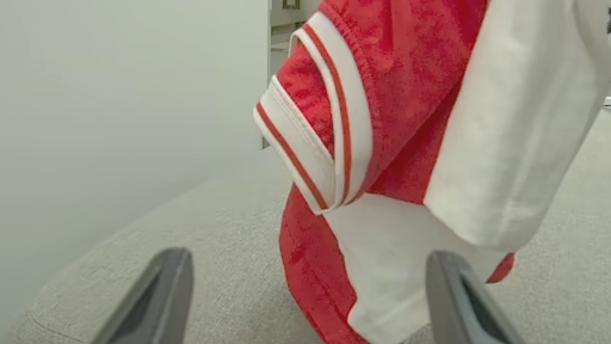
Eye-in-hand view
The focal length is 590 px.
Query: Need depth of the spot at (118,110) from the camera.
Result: 0.89m
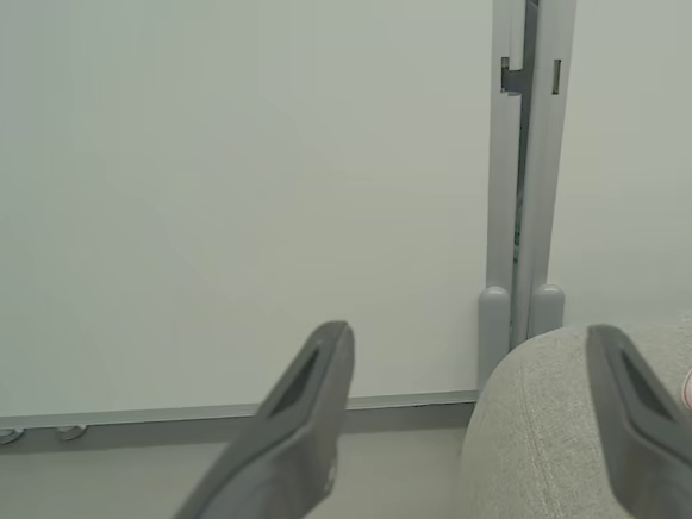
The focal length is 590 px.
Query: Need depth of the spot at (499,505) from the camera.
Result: 0.32m
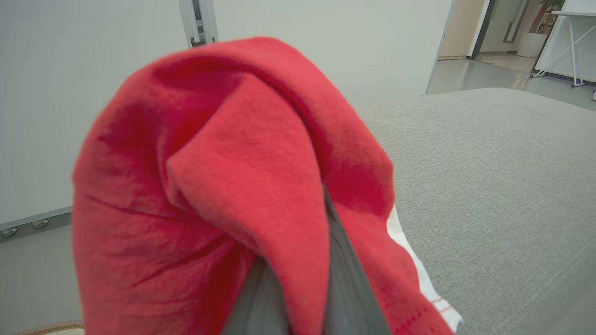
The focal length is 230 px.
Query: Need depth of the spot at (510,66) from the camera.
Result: 2.83m
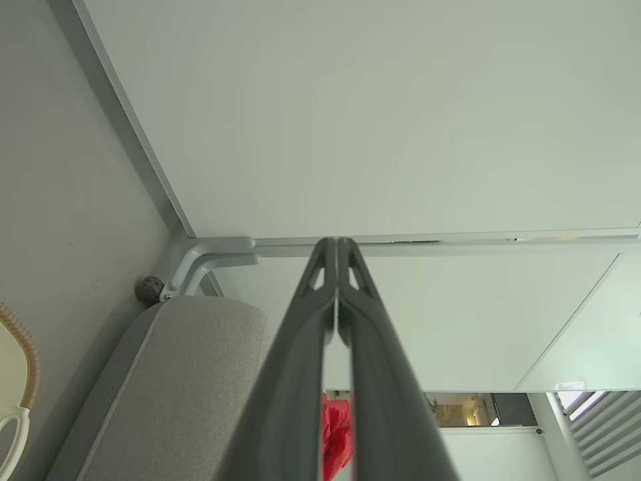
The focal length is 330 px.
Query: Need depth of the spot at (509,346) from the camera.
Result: 1.13m
